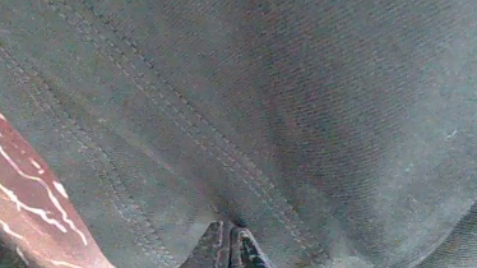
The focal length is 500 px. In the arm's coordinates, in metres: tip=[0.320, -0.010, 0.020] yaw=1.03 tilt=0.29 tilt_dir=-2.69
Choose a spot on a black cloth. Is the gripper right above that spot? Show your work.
Black cloth: pixel (376, 65)
Going straight down, the gripper lands at: (232, 233)
Error right in the picture ≈ 0.032 m
Error up in the picture ≈ 0.062 m
Picture right, in the arm's axes = (cos(yaw), sin(yaw)) = (cos(1.03), sin(1.03)) = (0.515, 0.857)
Picture up, in the arm's axes = (-sin(yaw), cos(yaw)) = (-0.857, 0.515)
Move = error right · picture right + error up · picture up = 0.032 · (0.515, 0.857) + 0.062 · (-0.857, 0.515) = (-0.037, 0.059) m
Goal = tip + move = (0.320, -0.010) + (-0.037, 0.059) = (0.283, 0.049) m
Length of the move = √((-0.037)² + 0.059²) = 0.070 m
Lined up (within 0.02 m)? 0.070 ≥ 0.02, so no
